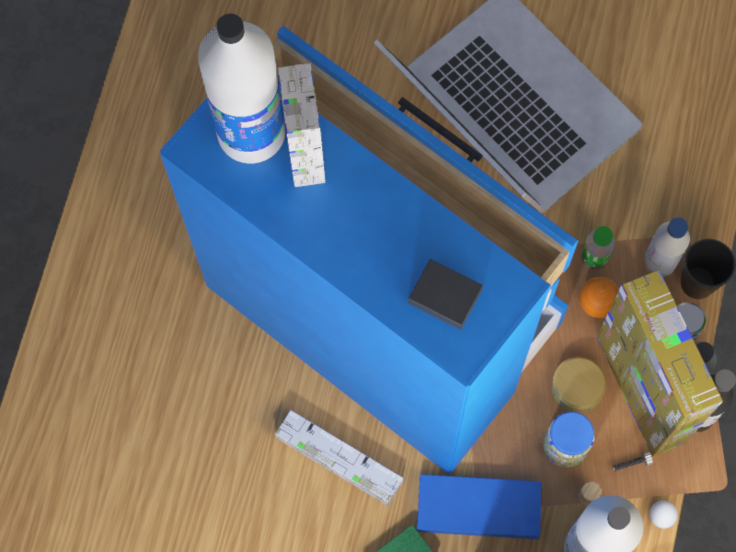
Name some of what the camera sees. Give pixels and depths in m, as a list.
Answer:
- can (579, 385): 2.603 m
- box (445, 293): 2.044 m

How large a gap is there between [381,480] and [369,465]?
3.0 cm

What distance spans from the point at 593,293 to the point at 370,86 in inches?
20.74

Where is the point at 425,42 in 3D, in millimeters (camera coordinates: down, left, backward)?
(-397, -98, -2817)

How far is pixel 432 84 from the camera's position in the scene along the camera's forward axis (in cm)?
278.2

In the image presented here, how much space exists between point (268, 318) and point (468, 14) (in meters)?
0.669

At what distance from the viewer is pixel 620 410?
8.616 feet

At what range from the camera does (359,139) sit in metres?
2.253

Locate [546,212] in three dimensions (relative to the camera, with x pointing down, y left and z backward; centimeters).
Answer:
(-10.4, -29.5, -272.5)

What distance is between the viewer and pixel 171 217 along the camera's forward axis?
272.8 centimetres

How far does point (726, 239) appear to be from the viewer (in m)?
2.709

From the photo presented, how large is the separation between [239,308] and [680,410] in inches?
28.94

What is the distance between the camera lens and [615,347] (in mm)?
2566

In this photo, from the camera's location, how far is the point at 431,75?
9.141 ft

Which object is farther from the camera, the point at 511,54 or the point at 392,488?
the point at 511,54

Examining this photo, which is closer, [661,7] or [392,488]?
[392,488]

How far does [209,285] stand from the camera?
8.762 ft

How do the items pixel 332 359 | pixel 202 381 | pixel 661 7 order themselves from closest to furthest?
pixel 332 359
pixel 202 381
pixel 661 7
